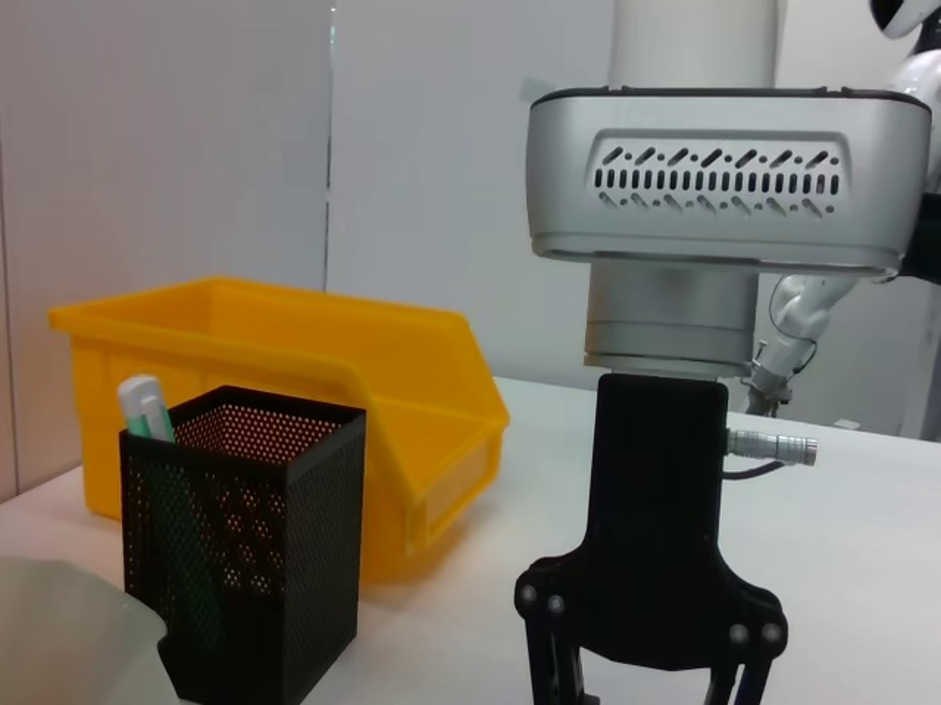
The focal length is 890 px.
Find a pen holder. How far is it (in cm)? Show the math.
Location: (241, 552)
Edge pixels: (122, 540), (360, 540)
Apparent size = 360 - 122 = 238 px
True size: about 9.8 cm
Depth = focal length * true size / apparent size = 890 * 9.8 / 238 = 36.6 cm
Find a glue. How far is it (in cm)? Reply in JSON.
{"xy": [147, 411], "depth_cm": 34.0}
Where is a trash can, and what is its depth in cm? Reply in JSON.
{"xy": [316, 558], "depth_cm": 35.9}
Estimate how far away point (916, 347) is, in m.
2.41
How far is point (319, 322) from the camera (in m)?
0.57
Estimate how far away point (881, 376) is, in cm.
245.5
